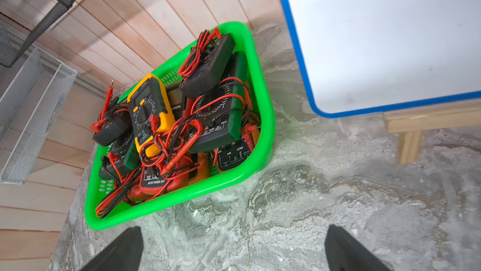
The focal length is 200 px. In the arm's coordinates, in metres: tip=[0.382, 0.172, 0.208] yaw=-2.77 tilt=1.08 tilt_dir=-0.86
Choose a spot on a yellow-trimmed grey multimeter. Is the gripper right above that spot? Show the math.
Yellow-trimmed grey multimeter: pixel (147, 99)
Where the gripper would land: (322, 246)
Error right in the picture ≈ -0.216 m
Error up in the picture ≈ 0.200 m
Picture right, in the arm's axes = (cos(yaw), sin(yaw)) = (cos(-2.77), sin(-2.77)) = (-0.932, -0.363)
Picture up, in the arm's axes = (-sin(yaw), cos(yaw)) = (0.363, -0.932)
Move = error right · picture right + error up · picture up = -0.216 · (-0.932, -0.363) + 0.200 · (0.363, -0.932) = (0.274, -0.108) m
Goal = tip + move = (0.382, 0.172) + (0.274, -0.108) = (0.656, 0.064) m
Length of the move = √(0.274² + (-0.108)²) = 0.295 m
Lined up (within 0.02 m)? 0.295 ≥ 0.02, so no
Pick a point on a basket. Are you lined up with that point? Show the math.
Basket: pixel (123, 214)
Where the gripper would land: (322, 246)
Error right in the picture ≈ -0.259 m
Error up in the picture ≈ 0.038 m
Picture right, in the arm's axes = (cos(yaw), sin(yaw)) = (cos(-2.77), sin(-2.77)) = (-0.932, -0.363)
Picture up, in the arm's axes = (-sin(yaw), cos(yaw)) = (0.363, -0.932)
Move = error right · picture right + error up · picture up = -0.259 · (-0.932, -0.363) + 0.038 · (0.363, -0.932) = (0.255, 0.059) m
Goal = tip + move = (0.382, 0.172) + (0.255, 0.059) = (0.637, 0.231) m
Length of the move = √(0.255² + 0.059²) = 0.262 m
Lined up (within 0.02 m)? 0.262 ≥ 0.02, so no
